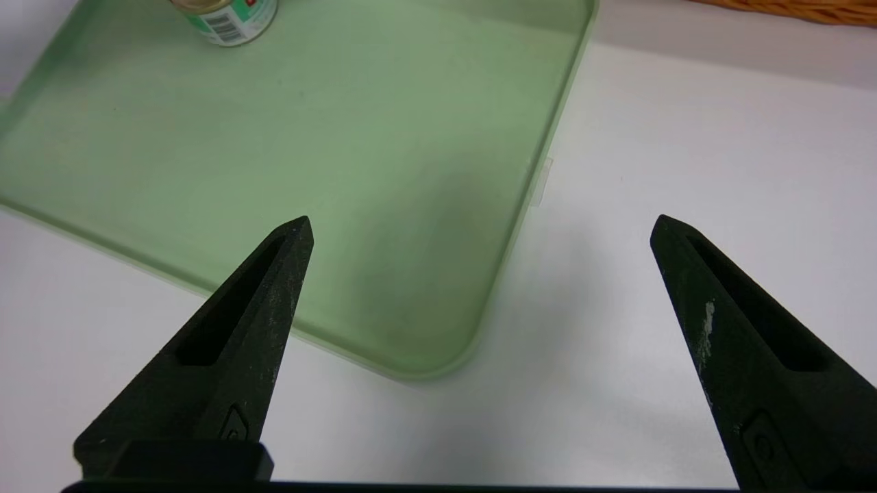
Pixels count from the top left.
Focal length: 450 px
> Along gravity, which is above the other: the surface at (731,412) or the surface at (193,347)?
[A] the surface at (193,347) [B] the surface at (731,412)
[A] the surface at (193,347)
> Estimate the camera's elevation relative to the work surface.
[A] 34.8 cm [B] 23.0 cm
[B] 23.0 cm
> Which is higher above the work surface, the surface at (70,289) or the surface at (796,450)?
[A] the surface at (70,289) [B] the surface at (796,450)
[B] the surface at (796,450)
